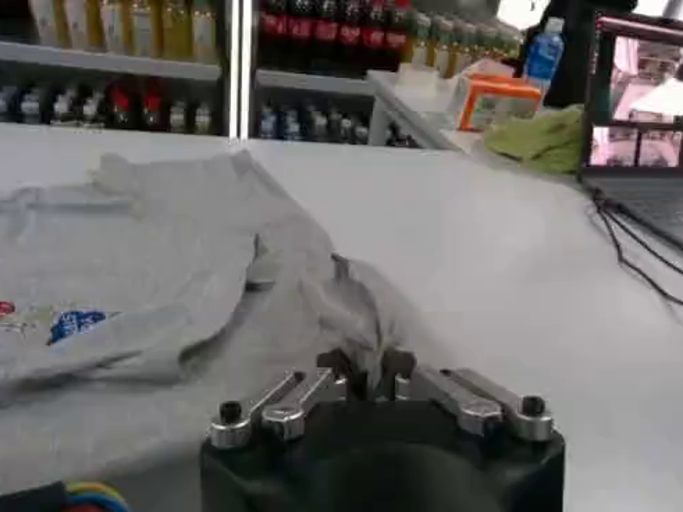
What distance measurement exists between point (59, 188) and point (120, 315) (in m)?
0.204

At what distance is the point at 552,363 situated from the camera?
33.8 cm

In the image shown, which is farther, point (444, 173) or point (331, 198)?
point (444, 173)

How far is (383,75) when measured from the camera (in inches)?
46.52

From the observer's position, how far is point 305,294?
0.347 meters

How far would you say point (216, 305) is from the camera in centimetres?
32.7

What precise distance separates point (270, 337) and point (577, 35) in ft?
3.994

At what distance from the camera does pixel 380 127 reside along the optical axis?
126.7 cm

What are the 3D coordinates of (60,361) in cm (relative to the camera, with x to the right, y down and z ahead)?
(-16.0, 6.0, 26.5)

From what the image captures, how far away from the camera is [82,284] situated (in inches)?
13.23

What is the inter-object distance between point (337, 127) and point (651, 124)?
896mm

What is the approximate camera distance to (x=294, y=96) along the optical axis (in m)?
1.544

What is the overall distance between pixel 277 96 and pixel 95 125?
55.7cm

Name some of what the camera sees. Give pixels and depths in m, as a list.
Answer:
- laptop screen (664, 77): 0.715 m

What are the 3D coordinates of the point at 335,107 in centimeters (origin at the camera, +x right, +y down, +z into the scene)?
(-1.7, -49.4, 155.0)

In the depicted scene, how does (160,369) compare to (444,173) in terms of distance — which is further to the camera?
(444,173)

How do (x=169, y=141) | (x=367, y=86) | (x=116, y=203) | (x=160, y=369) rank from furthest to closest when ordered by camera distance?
(x=367, y=86) > (x=169, y=141) > (x=116, y=203) > (x=160, y=369)

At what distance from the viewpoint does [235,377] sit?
278mm
